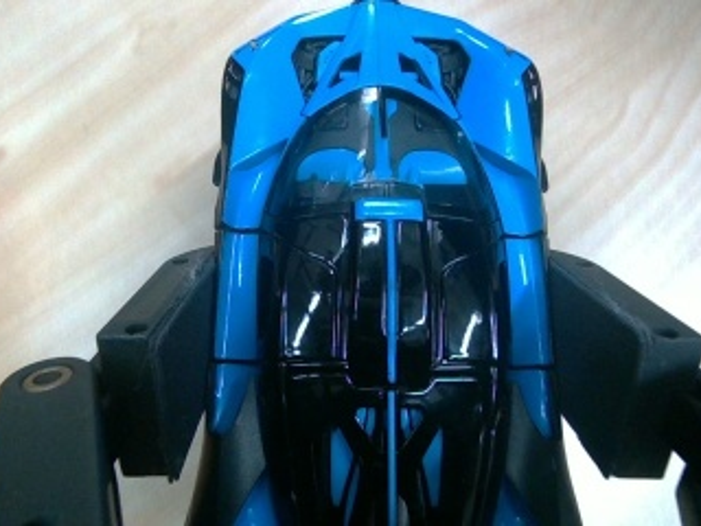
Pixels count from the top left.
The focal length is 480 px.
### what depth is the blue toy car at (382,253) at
80 mm or so.

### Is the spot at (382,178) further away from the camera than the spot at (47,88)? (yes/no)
no

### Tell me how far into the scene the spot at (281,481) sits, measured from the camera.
I'd estimate 77 mm.

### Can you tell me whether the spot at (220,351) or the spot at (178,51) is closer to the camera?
The spot at (220,351) is the nearer one.

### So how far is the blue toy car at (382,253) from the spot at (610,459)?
The distance is about 47 mm.

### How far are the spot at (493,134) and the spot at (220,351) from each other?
approx 64 mm

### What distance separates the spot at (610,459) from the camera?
Somewhere near 74 mm.

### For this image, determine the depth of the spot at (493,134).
I'd say 91 mm.

